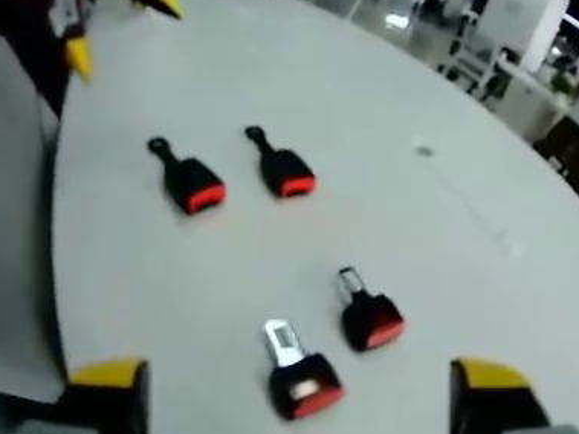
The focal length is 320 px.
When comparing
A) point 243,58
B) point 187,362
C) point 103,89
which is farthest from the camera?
point 243,58

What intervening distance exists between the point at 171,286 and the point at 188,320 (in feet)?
0.13

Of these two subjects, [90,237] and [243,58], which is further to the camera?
[243,58]

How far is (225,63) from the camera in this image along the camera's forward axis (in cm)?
66.6

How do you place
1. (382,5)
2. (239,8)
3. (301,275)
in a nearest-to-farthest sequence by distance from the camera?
(301,275), (239,8), (382,5)

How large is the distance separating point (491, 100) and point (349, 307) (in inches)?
140.97

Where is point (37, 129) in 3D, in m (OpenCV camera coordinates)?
(-0.365, -0.132, 0.353)

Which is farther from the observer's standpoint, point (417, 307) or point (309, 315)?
point (417, 307)

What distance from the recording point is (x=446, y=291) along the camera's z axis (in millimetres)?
358

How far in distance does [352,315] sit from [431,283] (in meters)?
0.14

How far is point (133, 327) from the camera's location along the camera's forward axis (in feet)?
0.82

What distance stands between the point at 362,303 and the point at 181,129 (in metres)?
0.36

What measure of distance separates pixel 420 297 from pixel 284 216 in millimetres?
186

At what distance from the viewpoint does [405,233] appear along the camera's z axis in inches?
16.17

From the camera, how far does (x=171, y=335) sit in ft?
0.84

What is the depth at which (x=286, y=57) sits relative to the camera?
773 mm

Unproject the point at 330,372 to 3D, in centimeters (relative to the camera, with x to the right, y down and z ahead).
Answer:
(3.4, 12.4, 23.8)

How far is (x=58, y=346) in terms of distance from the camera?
0.23 m

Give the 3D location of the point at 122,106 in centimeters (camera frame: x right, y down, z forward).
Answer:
(-28.0, -19.0, 47.5)

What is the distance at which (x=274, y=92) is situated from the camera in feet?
1.97

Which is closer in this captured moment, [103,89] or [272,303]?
[272,303]

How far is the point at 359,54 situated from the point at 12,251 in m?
1.05

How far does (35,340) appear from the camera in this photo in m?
0.21
